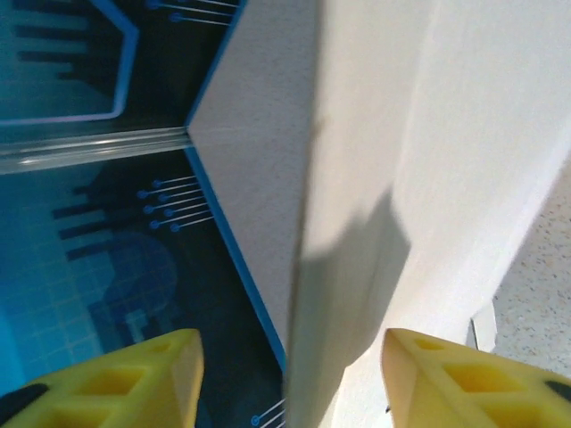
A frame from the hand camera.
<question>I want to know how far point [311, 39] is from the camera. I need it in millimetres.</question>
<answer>Approximately 453 millimetres.</answer>
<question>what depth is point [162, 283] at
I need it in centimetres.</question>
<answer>Estimated at 70.2 centimetres.</answer>
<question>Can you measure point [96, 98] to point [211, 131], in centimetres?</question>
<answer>They're about 21.3 centimetres apart.</answer>
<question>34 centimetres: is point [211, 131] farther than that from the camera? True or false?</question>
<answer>True.</answer>
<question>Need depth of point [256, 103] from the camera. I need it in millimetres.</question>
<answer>Its depth is about 578 millimetres.</answer>
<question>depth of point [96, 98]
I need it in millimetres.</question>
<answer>The depth is 628 millimetres.</answer>
